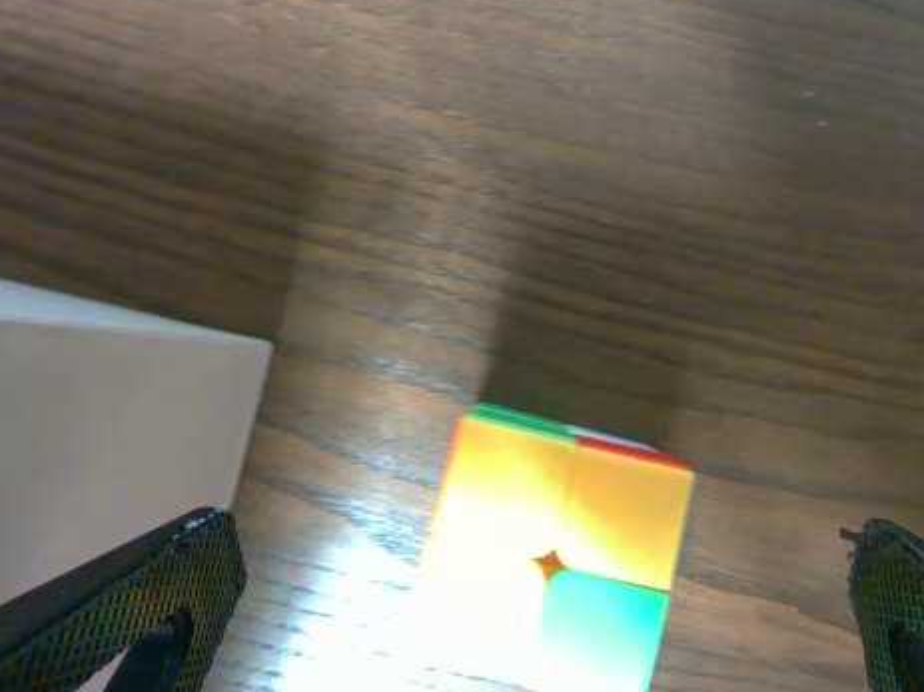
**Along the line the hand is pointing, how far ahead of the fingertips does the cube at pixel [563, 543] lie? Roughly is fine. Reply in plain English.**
About 3 cm, forward only.

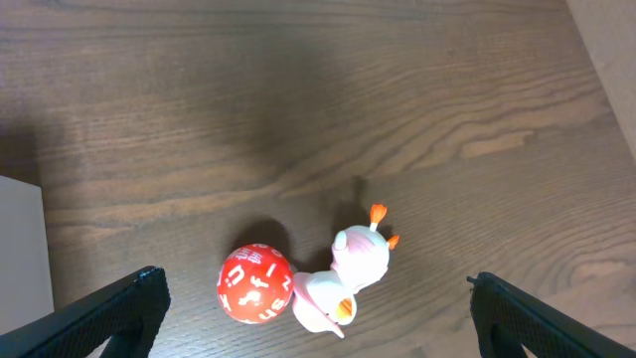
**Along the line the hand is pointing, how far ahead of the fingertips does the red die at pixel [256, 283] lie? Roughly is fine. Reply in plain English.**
About 12 cm, forward only.

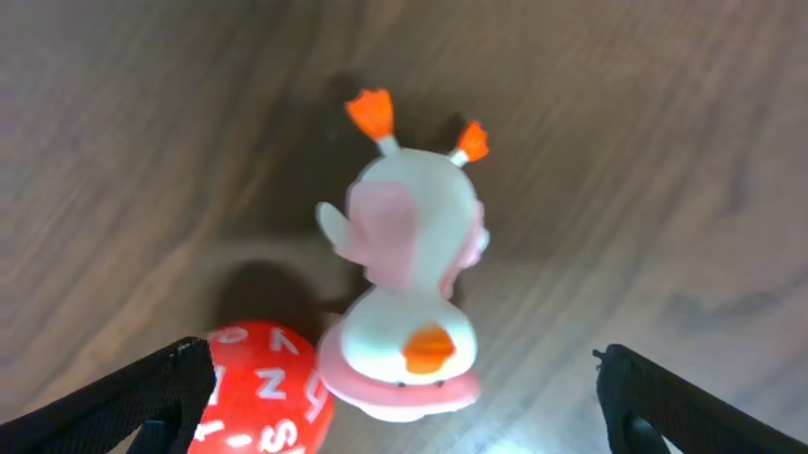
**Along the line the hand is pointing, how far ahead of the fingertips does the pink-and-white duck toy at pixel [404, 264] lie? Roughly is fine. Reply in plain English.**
About 6 cm, forward only.

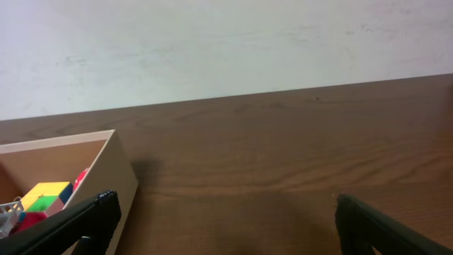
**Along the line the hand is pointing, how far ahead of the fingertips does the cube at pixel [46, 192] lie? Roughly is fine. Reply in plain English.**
About 16 cm, forward only.

